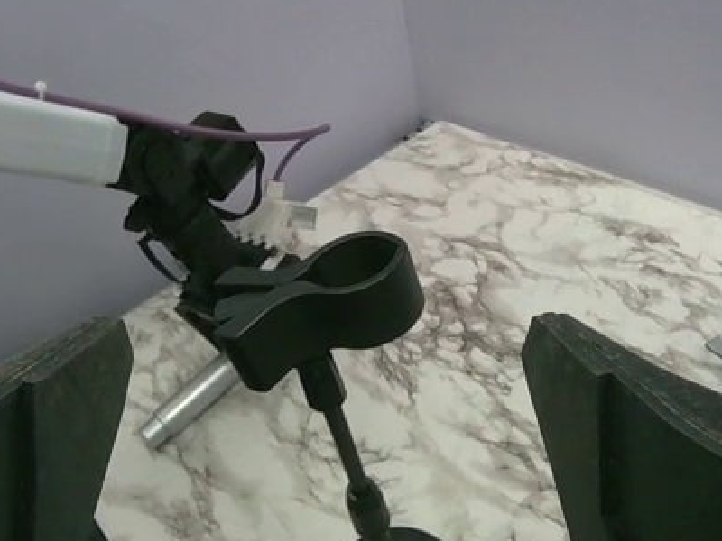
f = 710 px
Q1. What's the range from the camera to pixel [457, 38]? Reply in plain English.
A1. Its depth is about 99.0 cm.

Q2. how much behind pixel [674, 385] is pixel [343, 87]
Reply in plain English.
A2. By about 91.5 cm.

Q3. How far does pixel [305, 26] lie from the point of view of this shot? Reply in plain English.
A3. Its depth is about 93.3 cm.

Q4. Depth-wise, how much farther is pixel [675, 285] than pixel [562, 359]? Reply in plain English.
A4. I'd say 61.1 cm.

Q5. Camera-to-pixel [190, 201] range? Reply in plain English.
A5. 59.8 cm or so.

